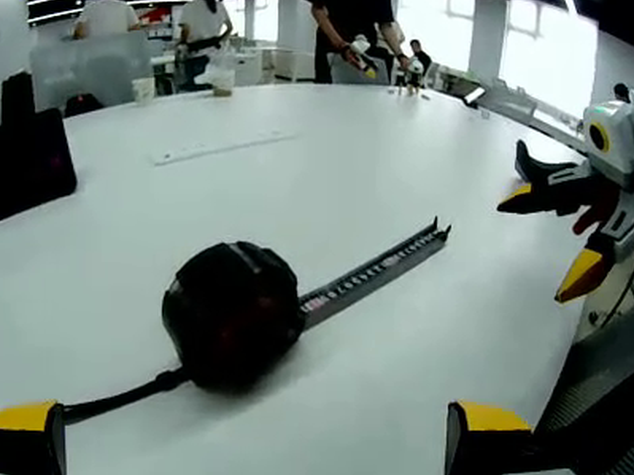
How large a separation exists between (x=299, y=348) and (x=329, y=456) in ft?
0.288

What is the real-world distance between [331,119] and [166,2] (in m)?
6.559

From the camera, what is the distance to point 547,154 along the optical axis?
3.438ft

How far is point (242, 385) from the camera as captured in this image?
0.208 m

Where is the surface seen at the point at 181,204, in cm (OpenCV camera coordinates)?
(-16.9, -4.4, 39.9)

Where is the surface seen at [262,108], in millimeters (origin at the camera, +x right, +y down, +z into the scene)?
(-144, -365, 894)

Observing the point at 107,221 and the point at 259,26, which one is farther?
the point at 259,26

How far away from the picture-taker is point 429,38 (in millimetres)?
5014

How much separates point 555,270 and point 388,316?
29.3 centimetres

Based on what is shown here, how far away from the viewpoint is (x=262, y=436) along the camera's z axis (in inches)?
7.07

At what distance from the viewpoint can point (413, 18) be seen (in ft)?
16.632

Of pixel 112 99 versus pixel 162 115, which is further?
pixel 112 99

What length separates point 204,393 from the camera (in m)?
0.197

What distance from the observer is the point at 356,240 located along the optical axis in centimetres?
37.6

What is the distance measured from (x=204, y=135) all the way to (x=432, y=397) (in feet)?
2.030

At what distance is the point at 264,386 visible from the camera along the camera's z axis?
0.210 m

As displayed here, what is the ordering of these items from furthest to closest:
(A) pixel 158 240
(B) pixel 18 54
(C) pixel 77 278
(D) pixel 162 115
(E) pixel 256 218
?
(B) pixel 18 54 > (D) pixel 162 115 > (E) pixel 256 218 > (A) pixel 158 240 > (C) pixel 77 278

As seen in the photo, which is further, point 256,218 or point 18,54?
point 18,54

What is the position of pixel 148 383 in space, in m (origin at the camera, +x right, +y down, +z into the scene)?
(-0.111, 0.099, 0.190)

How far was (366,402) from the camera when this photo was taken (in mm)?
211

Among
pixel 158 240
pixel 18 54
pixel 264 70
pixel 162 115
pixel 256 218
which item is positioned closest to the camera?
pixel 158 240

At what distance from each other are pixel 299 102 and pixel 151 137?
52.2 centimetres

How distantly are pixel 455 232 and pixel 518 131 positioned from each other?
1.333m
